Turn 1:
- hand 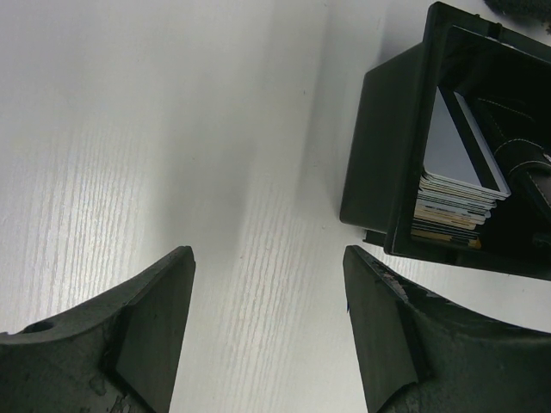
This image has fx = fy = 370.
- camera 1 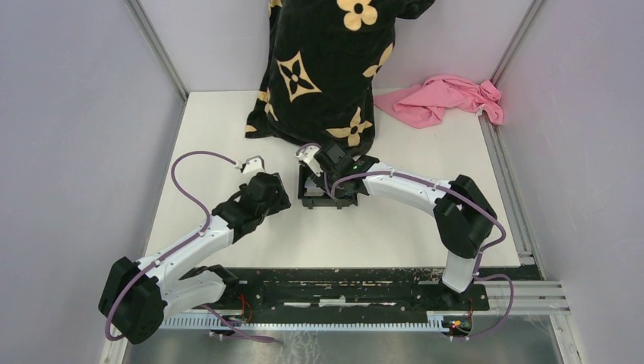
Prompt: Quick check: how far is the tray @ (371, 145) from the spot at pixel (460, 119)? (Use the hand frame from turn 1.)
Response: Around 0.059 meters

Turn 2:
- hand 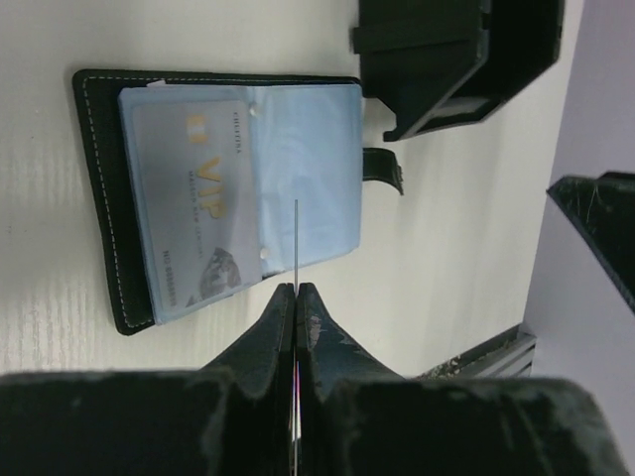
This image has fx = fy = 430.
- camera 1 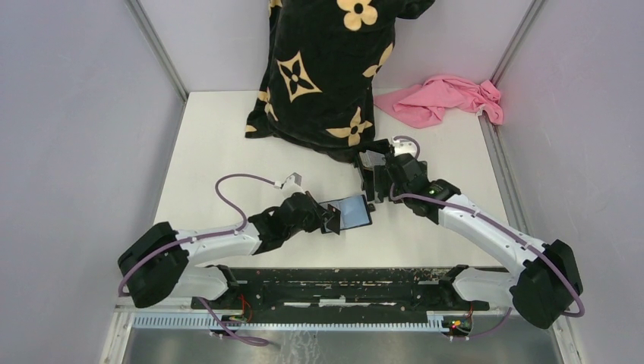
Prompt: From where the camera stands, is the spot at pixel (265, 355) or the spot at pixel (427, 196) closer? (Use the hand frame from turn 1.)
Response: The spot at pixel (427, 196)

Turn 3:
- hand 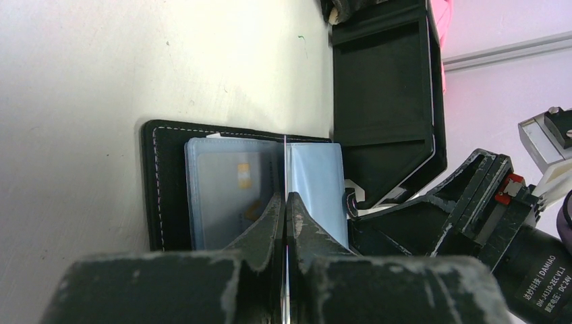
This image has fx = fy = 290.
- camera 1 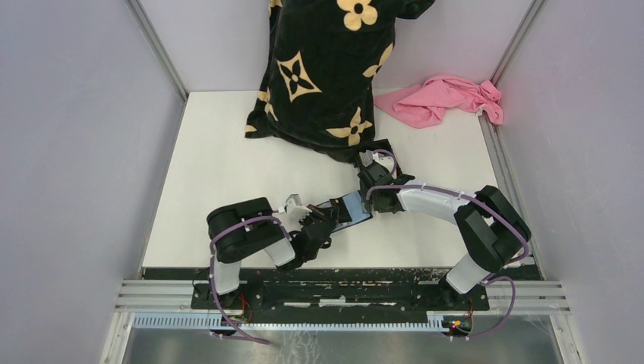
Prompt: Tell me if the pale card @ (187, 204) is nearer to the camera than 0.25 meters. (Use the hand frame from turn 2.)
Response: Yes

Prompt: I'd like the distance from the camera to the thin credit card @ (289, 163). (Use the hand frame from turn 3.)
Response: Around 0.168 meters

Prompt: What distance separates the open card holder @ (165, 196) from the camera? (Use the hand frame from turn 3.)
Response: Around 0.106 meters

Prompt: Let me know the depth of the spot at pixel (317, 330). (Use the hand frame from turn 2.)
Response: Around 0.099 meters

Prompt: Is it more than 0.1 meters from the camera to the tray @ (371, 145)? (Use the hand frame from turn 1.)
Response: Yes

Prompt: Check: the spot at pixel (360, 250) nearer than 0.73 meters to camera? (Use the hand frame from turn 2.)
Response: Yes

